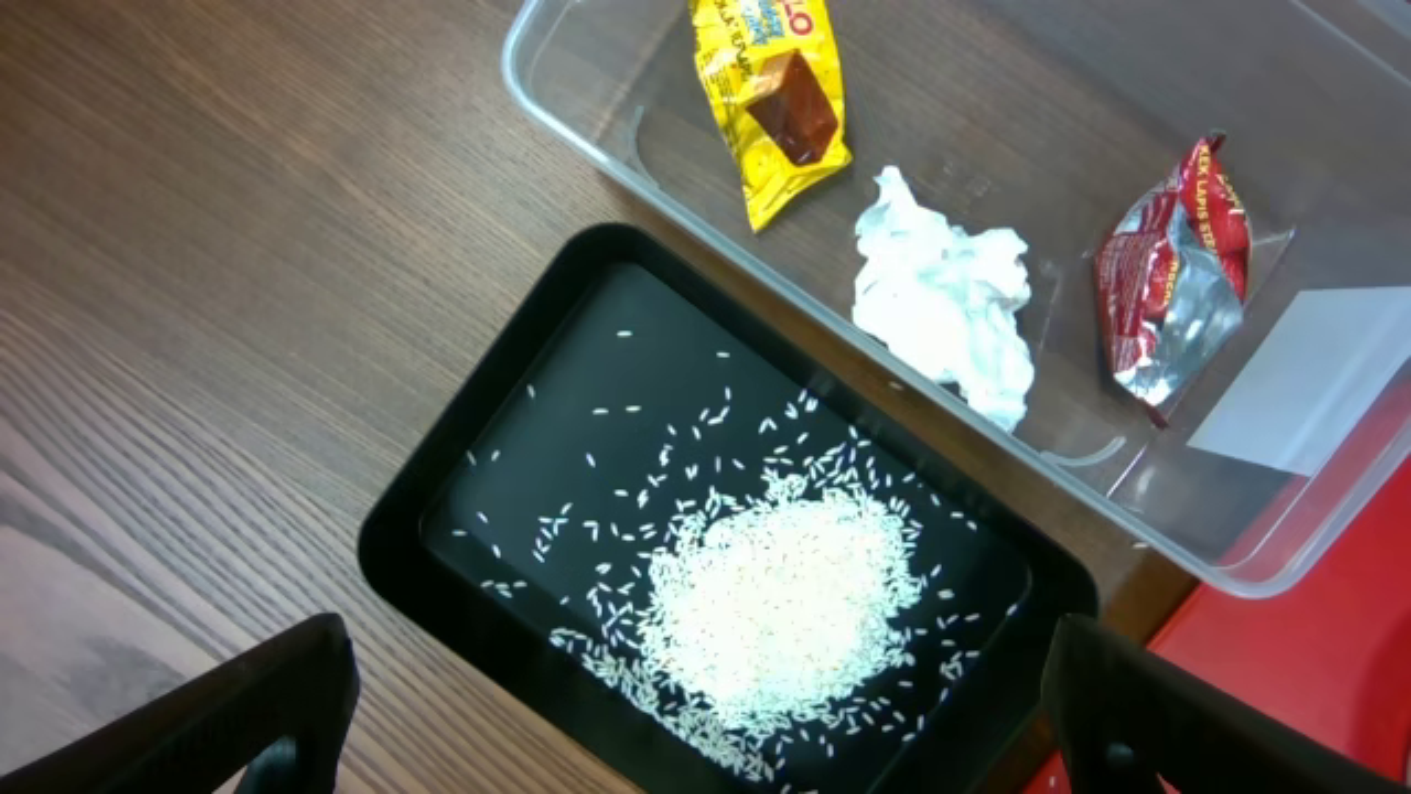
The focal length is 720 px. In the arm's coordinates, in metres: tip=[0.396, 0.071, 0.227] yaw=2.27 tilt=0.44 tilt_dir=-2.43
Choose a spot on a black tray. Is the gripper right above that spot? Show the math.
Black tray: pixel (497, 470)
Where the gripper would land: (709, 463)
Gap right in the image ≈ -0.099 m
Gap up in the image ≈ -0.004 m
Image right, in the arm's axes = (cos(yaw), sin(yaw)) = (cos(2.27), sin(2.27)) = (-0.644, 0.765)
Image up, in the arm's axes = (-sin(yaw), cos(yaw)) = (-0.765, -0.644)
Move = gap right × image right + gap up × image up = -0.099 × (-0.644, 0.765) + (-0.004) × (-0.765, -0.644) = (0.067, -0.073) m
New position = tip + move = (0.396, 0.071) + (0.067, -0.073) = (0.463, -0.002) m
Length of the move = √(0.067² + (-0.073)²) = 0.099 m
Lined up (within 0.02 m)? 0.099 ≥ 0.02, so no
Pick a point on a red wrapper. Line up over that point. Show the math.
Red wrapper: pixel (1173, 254)
Where the gripper would land: (709, 463)
Gap right in the image ≈ 0.181 m
Gap up in the image ≈ 0.088 m
Image right, in the arm's axes = (cos(yaw), sin(yaw)) = (cos(2.27), sin(2.27)) = (-0.644, 0.765)
Image up, in the arm's axes = (-sin(yaw), cos(yaw)) = (-0.765, -0.644)
Move = gap right × image right + gap up × image up = 0.181 × (-0.644, 0.765) + 0.088 × (-0.765, -0.644) = (-0.184, 0.082) m
New position = tip + move = (0.396, 0.071) + (-0.184, 0.082) = (0.212, 0.153) m
Length of the move = √((-0.184)² + 0.082²) = 0.201 m
Lined up before moving (within 0.02 m)? 0.201 ≥ 0.02, so no
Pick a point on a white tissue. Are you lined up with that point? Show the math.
White tissue: pixel (942, 279)
Where the gripper would land: (709, 463)
Gap right in the image ≈ 0.097 m
Gap up in the image ≈ 0.081 m
Image right, in the arm's axes = (cos(yaw), sin(yaw)) = (cos(2.27), sin(2.27)) = (-0.644, 0.765)
Image up, in the arm's axes = (-sin(yaw), cos(yaw)) = (-0.765, -0.644)
Move = gap right × image right + gap up × image up = 0.097 × (-0.644, 0.765) + 0.081 × (-0.765, -0.644) = (-0.124, 0.022) m
New position = tip + move = (0.396, 0.071) + (-0.124, 0.022) = (0.272, 0.093) m
Length of the move = √((-0.124)² + 0.022²) = 0.126 m
Lined up (within 0.02 m)? 0.126 ≥ 0.02, so no
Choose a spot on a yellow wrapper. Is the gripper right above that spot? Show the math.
Yellow wrapper: pixel (761, 36)
Where the gripper would land: (709, 463)
Gap right in the image ≈ 0.019 m
Gap up in the image ≈ 0.169 m
Image right, in the arm's axes = (cos(yaw), sin(yaw)) = (cos(2.27), sin(2.27)) = (-0.644, 0.765)
Image up, in the arm's axes = (-sin(yaw), cos(yaw)) = (-0.765, -0.644)
Move = gap right × image right + gap up × image up = 0.019 × (-0.644, 0.765) + 0.169 × (-0.765, -0.644) = (-0.142, -0.094) m
New position = tip + move = (0.396, 0.071) + (-0.142, -0.094) = (0.254, -0.023) m
Length of the move = √((-0.142)² + (-0.094)²) = 0.170 m
Lined up (within 0.02 m)? 0.170 ≥ 0.02, so no
